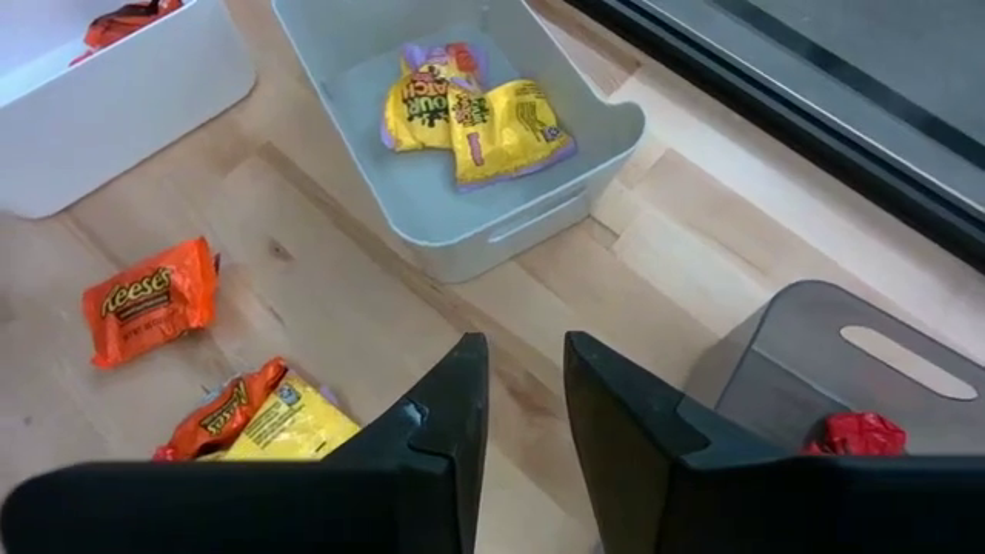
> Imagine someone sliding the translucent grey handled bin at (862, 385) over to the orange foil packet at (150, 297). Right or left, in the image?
Left
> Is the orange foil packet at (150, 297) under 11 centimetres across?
Yep
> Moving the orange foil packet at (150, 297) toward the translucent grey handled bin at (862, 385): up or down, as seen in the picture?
Down
